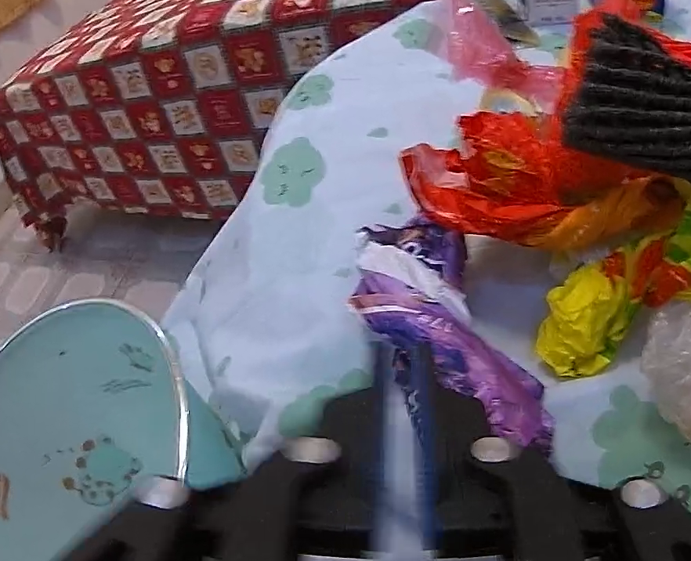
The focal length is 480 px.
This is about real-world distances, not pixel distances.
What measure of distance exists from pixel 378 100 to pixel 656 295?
0.246 m

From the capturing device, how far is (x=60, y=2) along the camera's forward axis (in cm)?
185.0

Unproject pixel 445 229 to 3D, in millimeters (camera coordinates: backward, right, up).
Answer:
(-186, 39, 20)

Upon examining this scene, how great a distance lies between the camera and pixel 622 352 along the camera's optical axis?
0.526ft

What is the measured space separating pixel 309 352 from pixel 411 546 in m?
0.092

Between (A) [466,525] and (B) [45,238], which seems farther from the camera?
(B) [45,238]

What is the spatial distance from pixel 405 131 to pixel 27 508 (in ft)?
1.305

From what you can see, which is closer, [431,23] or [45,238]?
[431,23]

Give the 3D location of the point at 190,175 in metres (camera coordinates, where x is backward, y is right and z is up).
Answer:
(-0.978, -0.333, 0.215)

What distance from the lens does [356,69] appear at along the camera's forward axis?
372 mm

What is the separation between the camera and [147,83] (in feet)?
2.645

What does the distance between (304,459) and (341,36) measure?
67.1 cm

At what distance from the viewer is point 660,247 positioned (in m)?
0.149

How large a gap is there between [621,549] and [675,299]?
0.397ft

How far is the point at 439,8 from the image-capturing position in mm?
428

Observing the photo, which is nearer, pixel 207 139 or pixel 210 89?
pixel 210 89

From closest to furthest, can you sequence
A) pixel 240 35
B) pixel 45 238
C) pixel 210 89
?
pixel 240 35 < pixel 210 89 < pixel 45 238

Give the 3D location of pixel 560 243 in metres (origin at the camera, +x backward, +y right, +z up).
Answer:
(-0.168, 0.080, 0.013)

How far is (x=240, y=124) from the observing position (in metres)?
0.826

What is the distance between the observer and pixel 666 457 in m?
0.131

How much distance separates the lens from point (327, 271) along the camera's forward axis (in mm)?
234

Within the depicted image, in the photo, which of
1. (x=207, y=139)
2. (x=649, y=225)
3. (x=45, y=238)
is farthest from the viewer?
(x=45, y=238)

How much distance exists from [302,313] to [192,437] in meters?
0.079
